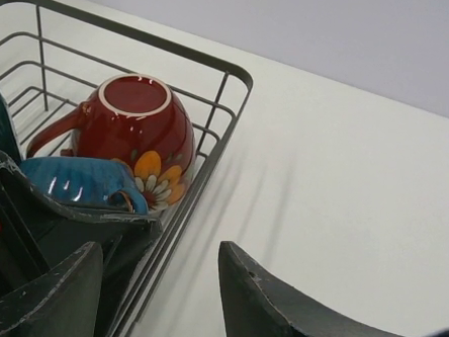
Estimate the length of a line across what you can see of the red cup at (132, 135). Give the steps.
Physical span ≈ 10.1 cm
Endpoints: (75, 110), (193, 162)
Span in pixels = √((193 − 75)² + (162 − 110)²) = 129 px
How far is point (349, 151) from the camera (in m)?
0.460
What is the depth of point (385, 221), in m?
0.396
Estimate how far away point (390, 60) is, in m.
0.507
